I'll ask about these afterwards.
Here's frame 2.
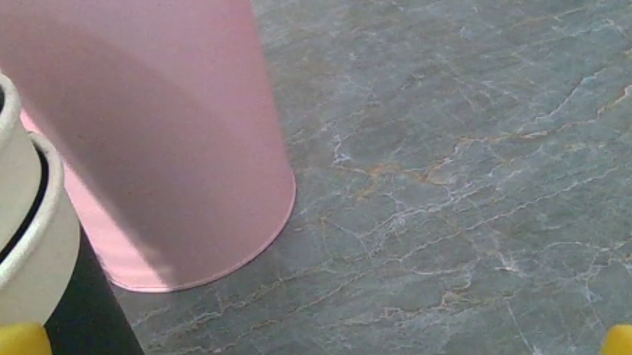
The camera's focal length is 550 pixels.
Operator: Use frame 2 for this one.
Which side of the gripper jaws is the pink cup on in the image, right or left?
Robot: Left
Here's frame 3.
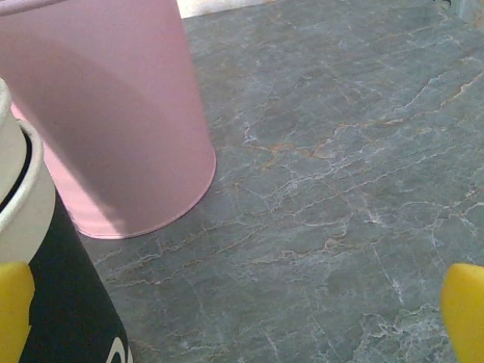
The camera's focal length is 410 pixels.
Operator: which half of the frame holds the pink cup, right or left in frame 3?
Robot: Left
